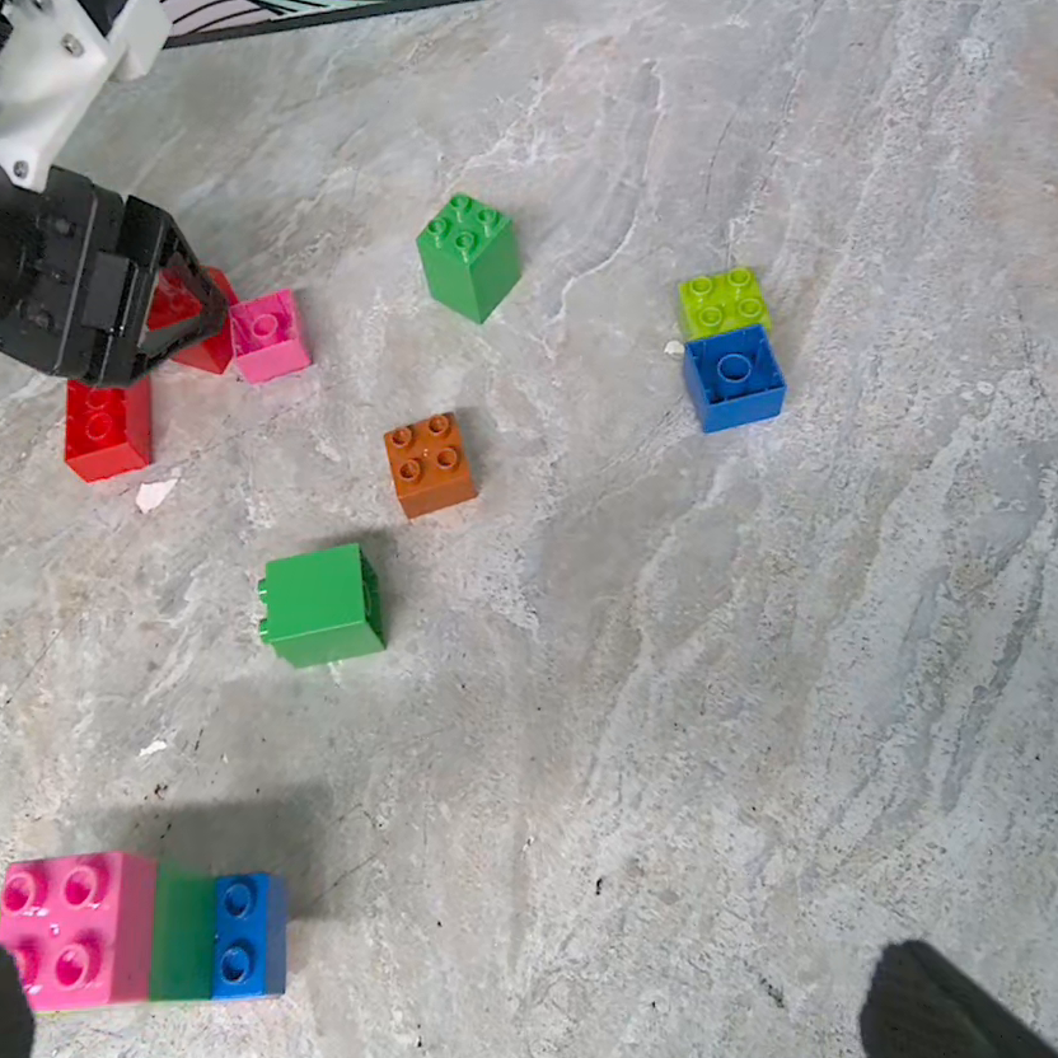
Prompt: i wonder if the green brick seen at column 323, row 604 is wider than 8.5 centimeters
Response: No

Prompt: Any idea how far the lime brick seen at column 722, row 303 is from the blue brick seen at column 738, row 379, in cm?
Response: 3.9

